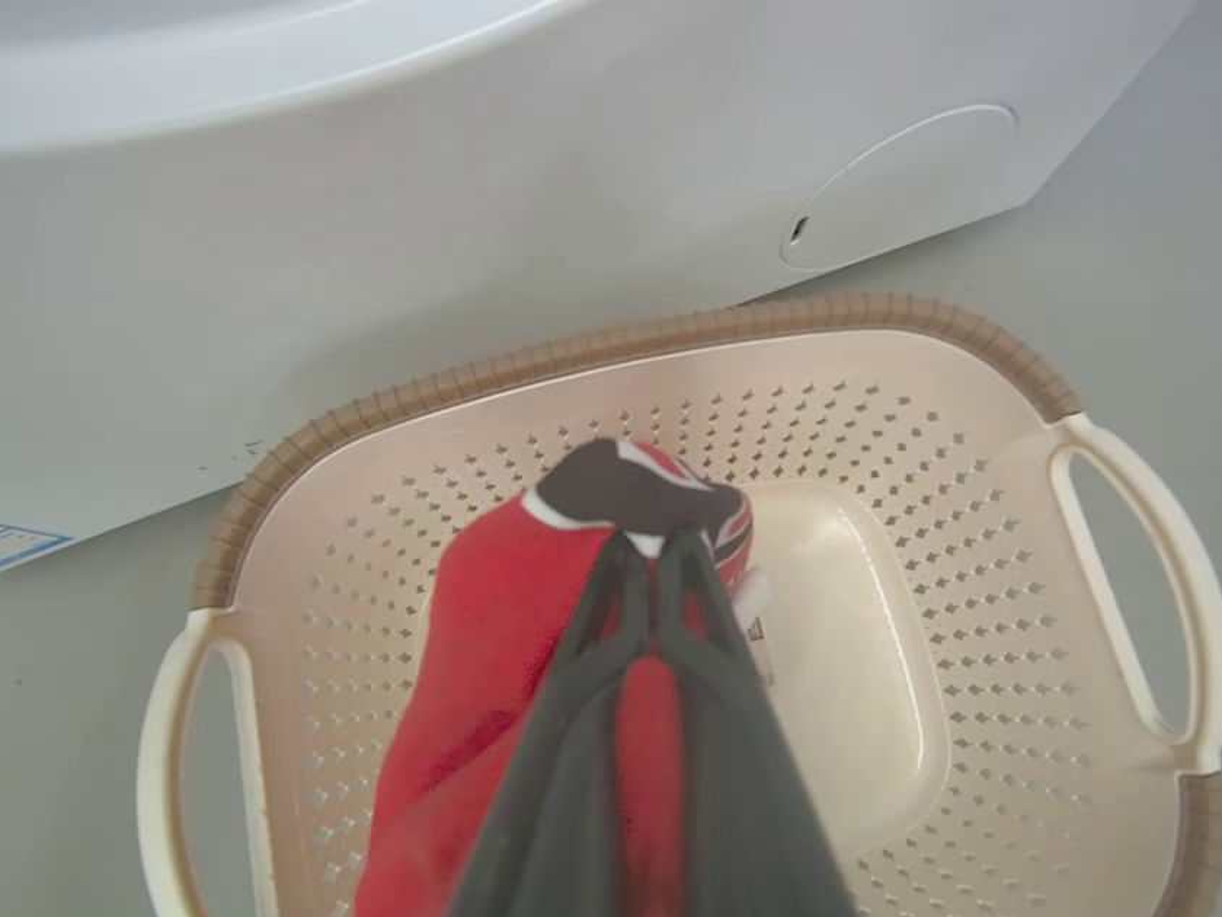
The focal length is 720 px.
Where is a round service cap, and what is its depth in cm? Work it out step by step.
Location: (898, 182)
Endpoints: (796, 223), (1010, 149)
Size in the image = √((1010 − 796)² + (223 − 149)²) = 226 px
True size ≈ 10.2 cm
Depth = focal length × true size / size in the image = 720 × 10.2 / 226 = 32.5 cm
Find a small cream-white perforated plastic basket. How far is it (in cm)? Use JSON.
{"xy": [645, 338], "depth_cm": 25.1}
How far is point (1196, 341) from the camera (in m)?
0.424
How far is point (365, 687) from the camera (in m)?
0.308
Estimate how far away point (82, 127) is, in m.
0.166
